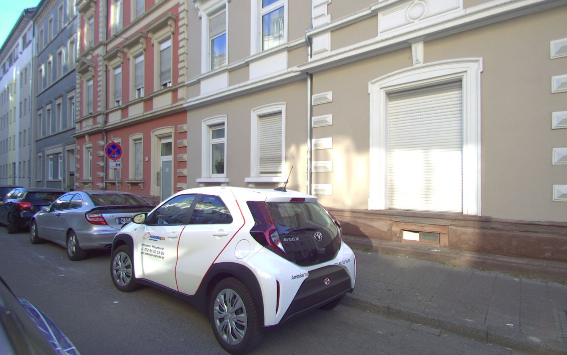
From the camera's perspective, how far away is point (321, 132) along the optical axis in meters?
7.03

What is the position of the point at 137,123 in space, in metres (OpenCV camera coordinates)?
(-6.42, -2.31, 13.33)

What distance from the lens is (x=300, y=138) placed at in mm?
7671

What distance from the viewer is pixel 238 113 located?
360 inches

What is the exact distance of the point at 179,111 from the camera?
1107 cm

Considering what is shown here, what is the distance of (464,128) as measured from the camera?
215 inches

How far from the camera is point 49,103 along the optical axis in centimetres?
2179

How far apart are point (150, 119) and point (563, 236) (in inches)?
513

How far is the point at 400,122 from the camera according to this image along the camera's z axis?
20.2ft

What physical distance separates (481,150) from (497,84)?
1077mm

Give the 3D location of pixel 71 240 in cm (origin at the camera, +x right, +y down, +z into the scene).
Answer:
(-414, 123, 587)

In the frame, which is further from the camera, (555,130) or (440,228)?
(440,228)

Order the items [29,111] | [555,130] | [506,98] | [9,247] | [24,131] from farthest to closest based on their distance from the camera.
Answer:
[24,131] > [29,111] > [9,247] > [506,98] > [555,130]

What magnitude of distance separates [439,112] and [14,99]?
38.5m

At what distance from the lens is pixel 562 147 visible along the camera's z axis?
14.4ft

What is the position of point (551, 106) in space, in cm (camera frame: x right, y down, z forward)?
(417, -104, 450)

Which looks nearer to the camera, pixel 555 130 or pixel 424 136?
pixel 555 130

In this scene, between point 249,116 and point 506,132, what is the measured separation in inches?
244

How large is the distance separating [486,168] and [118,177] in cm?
1526

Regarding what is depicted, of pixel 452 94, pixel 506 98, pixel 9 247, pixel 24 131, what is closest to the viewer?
pixel 506 98

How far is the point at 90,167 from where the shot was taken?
16698mm

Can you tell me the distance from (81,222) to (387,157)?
6.31 meters

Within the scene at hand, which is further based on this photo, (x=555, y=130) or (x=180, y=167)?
(x=180, y=167)
